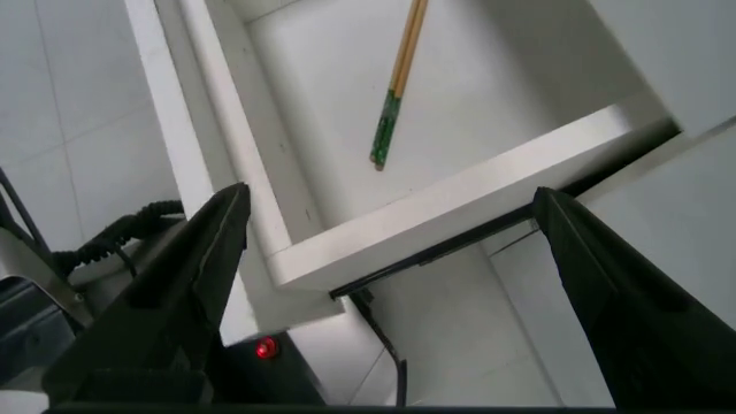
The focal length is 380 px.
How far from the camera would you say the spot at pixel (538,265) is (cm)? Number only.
38.8
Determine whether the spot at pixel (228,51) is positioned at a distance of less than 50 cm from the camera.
yep
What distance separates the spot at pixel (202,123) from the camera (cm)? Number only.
21.4
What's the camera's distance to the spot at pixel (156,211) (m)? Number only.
0.582
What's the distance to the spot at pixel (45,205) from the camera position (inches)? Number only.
34.7
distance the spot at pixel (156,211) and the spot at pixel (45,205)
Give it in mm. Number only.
519
